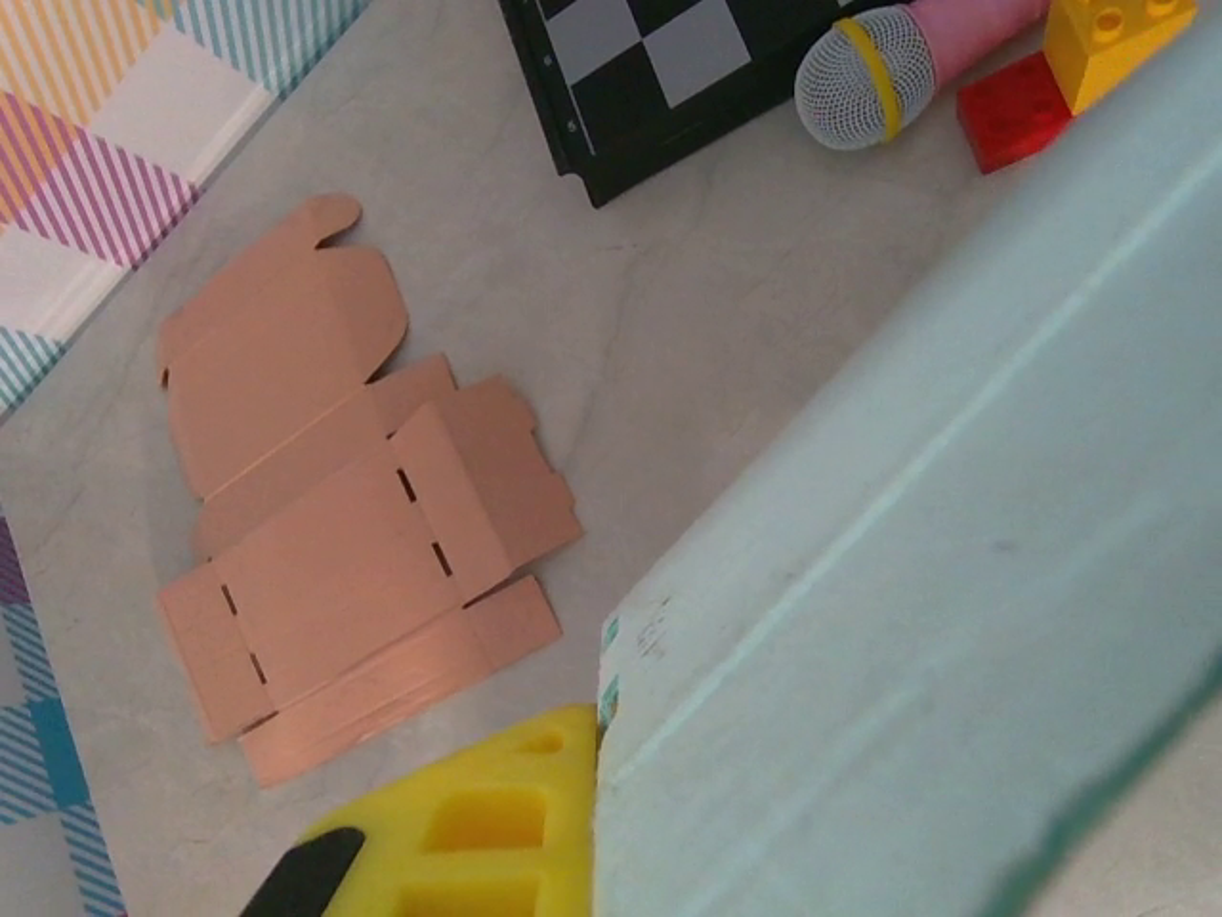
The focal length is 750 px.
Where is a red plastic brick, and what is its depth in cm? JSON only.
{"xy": [1012, 113], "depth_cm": 29.5}
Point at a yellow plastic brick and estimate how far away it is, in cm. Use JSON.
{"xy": [1096, 39], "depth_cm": 25.3}
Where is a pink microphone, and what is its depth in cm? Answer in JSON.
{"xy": [871, 75], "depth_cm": 29.2}
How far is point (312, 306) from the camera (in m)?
0.46
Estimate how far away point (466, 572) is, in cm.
39.1
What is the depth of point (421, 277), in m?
0.44
